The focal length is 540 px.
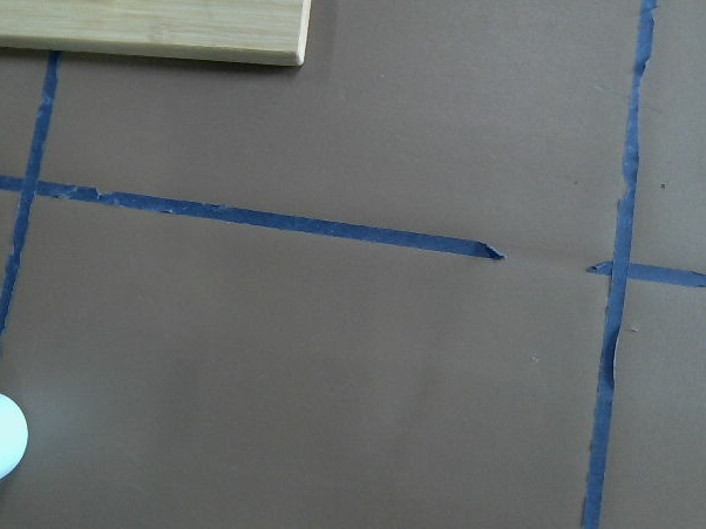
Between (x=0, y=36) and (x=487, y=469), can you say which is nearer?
(x=487, y=469)

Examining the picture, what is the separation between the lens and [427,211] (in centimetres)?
35.5

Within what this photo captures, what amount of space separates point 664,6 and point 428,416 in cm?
31.4

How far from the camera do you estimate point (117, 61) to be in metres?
0.374

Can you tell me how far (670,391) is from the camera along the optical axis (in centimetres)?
33.7

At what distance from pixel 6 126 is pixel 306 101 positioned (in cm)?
20.8

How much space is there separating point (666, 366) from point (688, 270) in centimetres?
6.3

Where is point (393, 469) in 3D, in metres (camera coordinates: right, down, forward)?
(0.025, 0.128, 0.339)

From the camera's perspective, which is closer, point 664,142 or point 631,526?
point 631,526

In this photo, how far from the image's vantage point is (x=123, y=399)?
350 millimetres

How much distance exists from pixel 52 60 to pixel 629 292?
41.8cm

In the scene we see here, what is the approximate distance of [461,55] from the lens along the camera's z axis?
36.4cm

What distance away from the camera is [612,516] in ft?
1.085

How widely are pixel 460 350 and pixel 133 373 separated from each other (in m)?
0.212

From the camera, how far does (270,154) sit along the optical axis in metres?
0.363

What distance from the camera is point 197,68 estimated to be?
37.1 centimetres

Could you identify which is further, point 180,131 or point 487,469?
point 180,131

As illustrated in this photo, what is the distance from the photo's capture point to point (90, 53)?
37.6cm

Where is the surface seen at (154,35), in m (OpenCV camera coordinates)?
(-0.132, -0.152, 0.359)

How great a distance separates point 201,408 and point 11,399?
0.126 m

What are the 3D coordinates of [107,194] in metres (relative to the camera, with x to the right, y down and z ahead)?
(-0.165, -0.047, 0.365)
